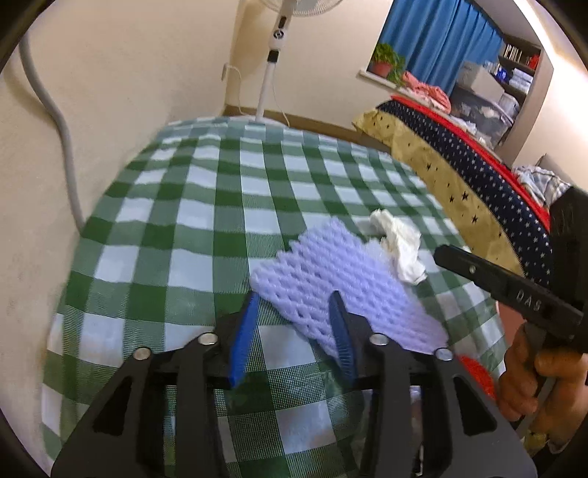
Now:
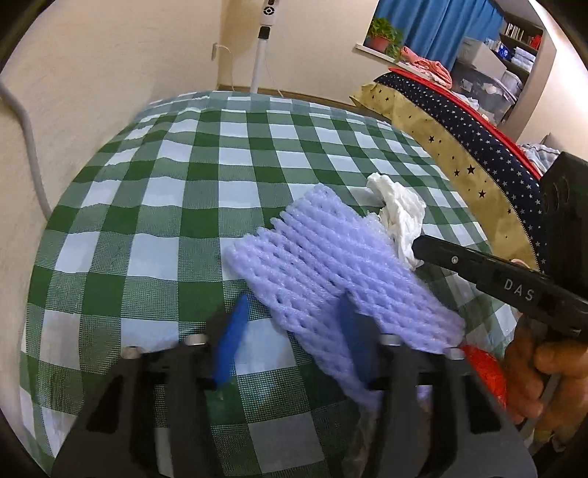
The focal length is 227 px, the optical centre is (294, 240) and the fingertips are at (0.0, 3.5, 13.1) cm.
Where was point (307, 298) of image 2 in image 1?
[323, 309]
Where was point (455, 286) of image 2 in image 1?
[444, 303]
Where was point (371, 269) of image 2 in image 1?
[374, 285]
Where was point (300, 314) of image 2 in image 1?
[319, 324]
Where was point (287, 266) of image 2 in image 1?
[304, 284]
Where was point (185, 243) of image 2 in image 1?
[218, 260]
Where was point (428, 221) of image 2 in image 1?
[422, 247]
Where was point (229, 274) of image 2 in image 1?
[256, 289]
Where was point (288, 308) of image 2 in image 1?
[309, 320]
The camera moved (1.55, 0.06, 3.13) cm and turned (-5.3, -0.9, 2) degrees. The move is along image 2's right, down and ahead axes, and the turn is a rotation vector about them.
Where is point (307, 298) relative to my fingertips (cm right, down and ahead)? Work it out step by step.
Same point in image 1: (323, 309)
Lens distortion: small
With the camera's turn undone = (323, 309) rotated by (5.3, 0.9, -2) degrees = (328, 286)
Parallax in x = 328 - 307 = 21 px
Pixels from centre = 328 - 294 = 34 px
Depth = (focal length * move right - pixels from centre * move ahead) / parallax = (227 * 1.55 - 34 * 3.13) / 21 = (351.85 - 106.42) / 21 = 245.43 / 21 = 11.7 cm
Right of the camera = (x - centre x) * depth / focal length = (307 - 294) * 11.7 / 227 = 0.7 cm
Down from the camera = (y - centre y) * depth / focal length = (298 - 240) * 11.7 / 227 = 3.0 cm
From the fingertips = (right, down, depth) - fingertips = (0.7, 3.0, 11.7) - (0.0, 3.5, 13.1) = (0.7, -0.5, -1.4) cm
Would the fingertips close on that exact spot? yes
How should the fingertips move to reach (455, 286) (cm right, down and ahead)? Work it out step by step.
Same point in image 1: (444, 303)
Lens distortion: too large to triangulate
Estimated depth: about 16.3 cm
Right of the camera: about 14.5 cm
Down from the camera: about 4.2 cm
From the fingertips = (right, down, depth) - fingertips = (14.5, 4.2, 16.3) - (0.0, 3.5, 13.1) = (14.5, 0.7, 3.2) cm
Would the fingertips close on that exact spot? no
